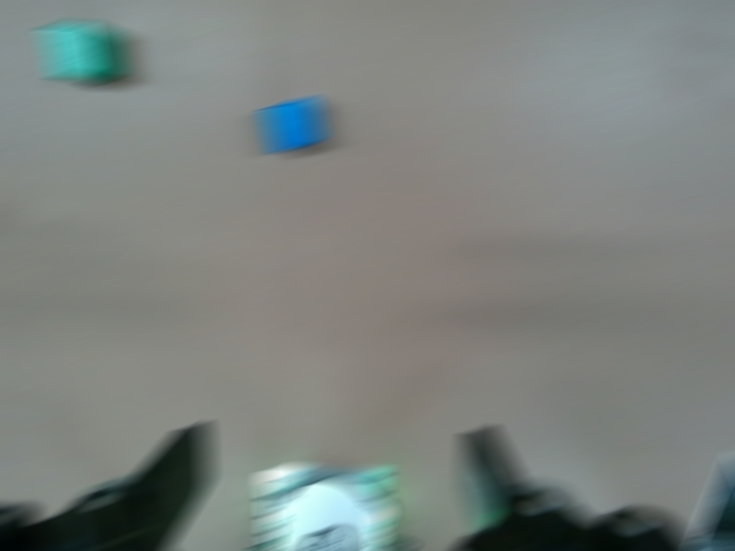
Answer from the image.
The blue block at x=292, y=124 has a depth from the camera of 498 mm.
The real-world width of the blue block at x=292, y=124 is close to 54 mm.
